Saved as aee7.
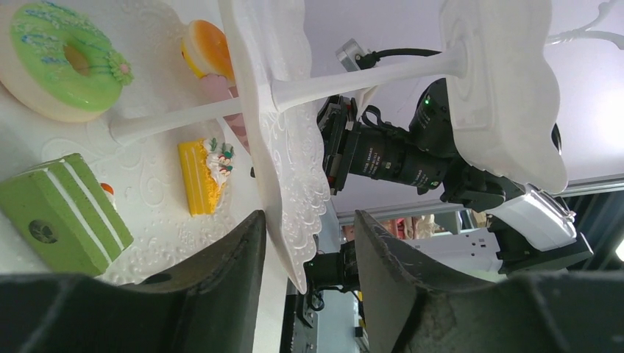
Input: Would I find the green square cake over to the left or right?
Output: Left
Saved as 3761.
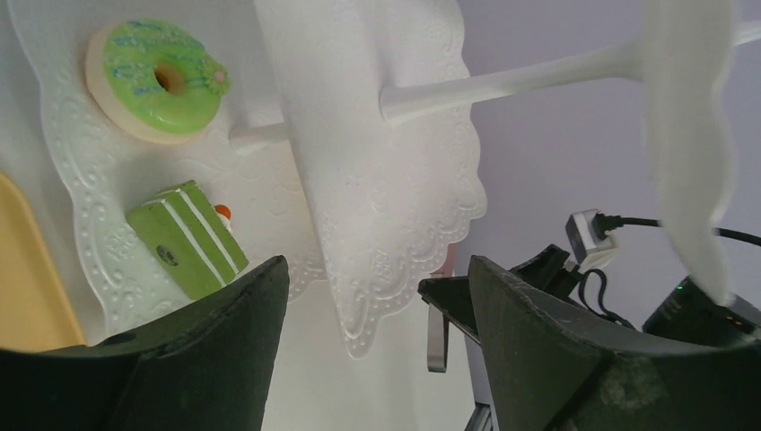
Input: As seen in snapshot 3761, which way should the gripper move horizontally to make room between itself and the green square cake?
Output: Right
